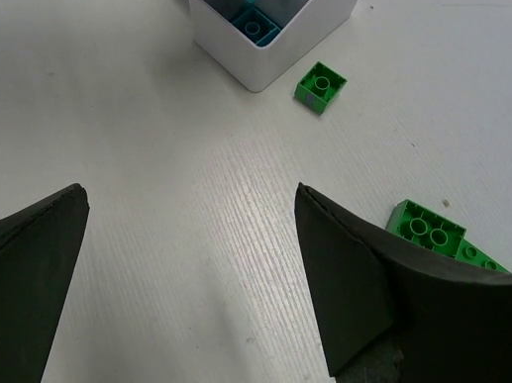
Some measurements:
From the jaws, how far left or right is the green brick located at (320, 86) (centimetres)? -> 10.8 to the right
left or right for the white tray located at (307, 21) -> right
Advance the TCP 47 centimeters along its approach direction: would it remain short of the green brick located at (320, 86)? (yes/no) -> No
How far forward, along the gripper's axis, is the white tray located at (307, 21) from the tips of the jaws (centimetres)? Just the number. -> 19.9
